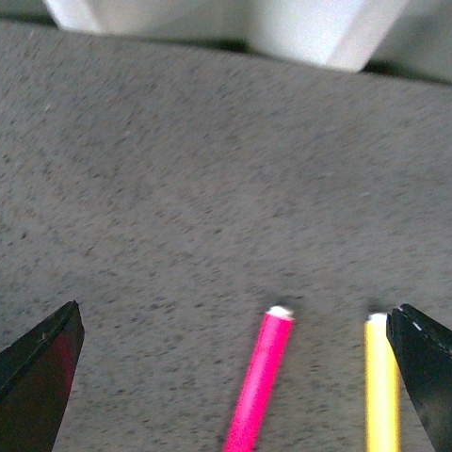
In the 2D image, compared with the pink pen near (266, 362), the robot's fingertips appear higher.
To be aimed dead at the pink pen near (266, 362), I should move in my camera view down.
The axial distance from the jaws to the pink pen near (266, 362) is 67 millimeters.
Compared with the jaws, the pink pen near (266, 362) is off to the right.
